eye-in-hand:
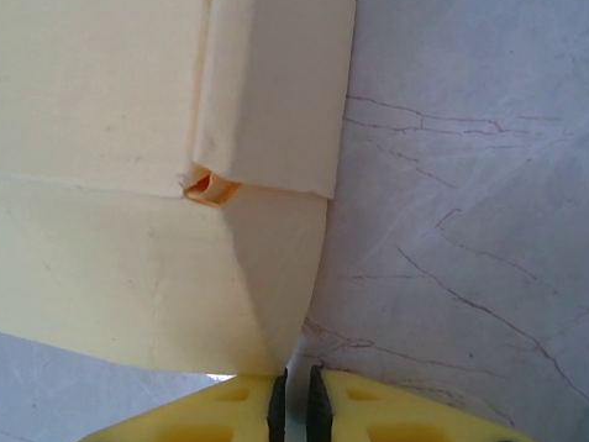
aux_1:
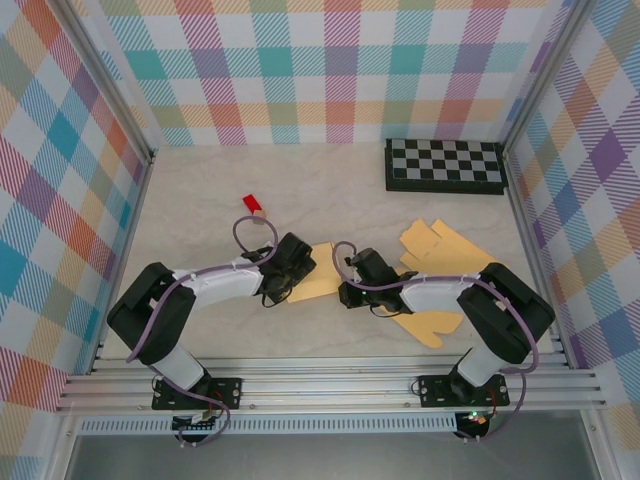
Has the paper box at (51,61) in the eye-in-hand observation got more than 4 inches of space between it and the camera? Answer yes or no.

No.

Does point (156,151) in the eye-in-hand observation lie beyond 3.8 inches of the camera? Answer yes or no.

No.

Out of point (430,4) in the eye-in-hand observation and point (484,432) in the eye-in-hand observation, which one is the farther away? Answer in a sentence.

My answer is point (430,4) in the eye-in-hand observation.

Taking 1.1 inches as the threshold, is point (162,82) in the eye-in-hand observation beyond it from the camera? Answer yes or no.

Yes.

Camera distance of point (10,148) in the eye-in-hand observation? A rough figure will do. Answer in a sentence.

It's about 3 inches away.

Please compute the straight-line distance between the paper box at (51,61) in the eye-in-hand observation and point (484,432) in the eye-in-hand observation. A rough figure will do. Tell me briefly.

Straight line: 3 inches.

